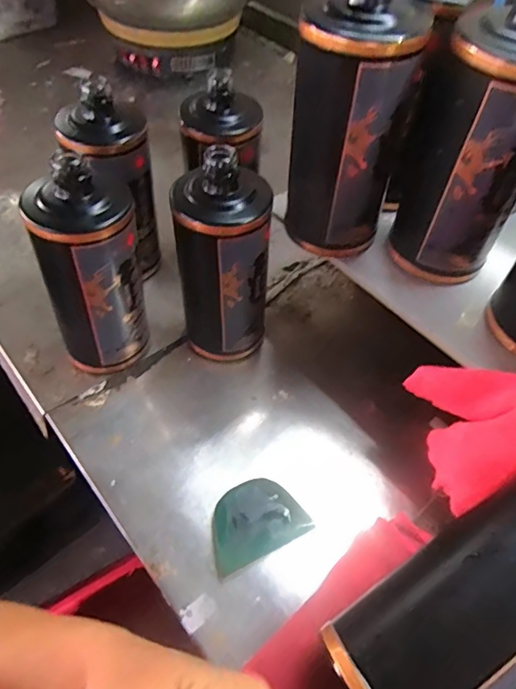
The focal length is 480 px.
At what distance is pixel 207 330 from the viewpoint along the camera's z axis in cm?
43.4

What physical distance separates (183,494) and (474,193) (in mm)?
310

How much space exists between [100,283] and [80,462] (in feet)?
0.494

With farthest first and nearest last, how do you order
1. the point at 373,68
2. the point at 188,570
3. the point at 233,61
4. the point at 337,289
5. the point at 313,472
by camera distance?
the point at 233,61
the point at 337,289
the point at 313,472
the point at 188,570
the point at 373,68

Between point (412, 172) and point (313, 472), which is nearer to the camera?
point (412, 172)

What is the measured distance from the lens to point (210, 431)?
0.429 metres

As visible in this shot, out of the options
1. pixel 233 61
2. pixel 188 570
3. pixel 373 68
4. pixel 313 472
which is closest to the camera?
pixel 373 68

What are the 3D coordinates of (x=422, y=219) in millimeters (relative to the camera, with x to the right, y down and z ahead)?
(120, -91, 350)

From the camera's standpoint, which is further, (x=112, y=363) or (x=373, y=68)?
(x=112, y=363)

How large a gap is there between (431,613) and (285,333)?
1.005 ft

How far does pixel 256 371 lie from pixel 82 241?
20.6cm

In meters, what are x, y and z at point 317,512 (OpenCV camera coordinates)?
(0.049, 0.137, 0.391)

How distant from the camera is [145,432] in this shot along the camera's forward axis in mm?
424

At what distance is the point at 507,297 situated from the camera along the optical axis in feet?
1.137

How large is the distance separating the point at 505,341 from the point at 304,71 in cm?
23.4

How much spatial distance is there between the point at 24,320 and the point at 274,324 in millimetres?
256

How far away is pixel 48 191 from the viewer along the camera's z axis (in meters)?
0.345

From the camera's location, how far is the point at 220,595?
0.348 metres

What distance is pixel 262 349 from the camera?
49.0 cm

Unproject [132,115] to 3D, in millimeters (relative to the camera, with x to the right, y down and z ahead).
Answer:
(-109, -199, 417)

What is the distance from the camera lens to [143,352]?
0.468 metres

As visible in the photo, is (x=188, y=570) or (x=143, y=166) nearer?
(x=188, y=570)

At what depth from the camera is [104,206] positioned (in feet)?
1.156
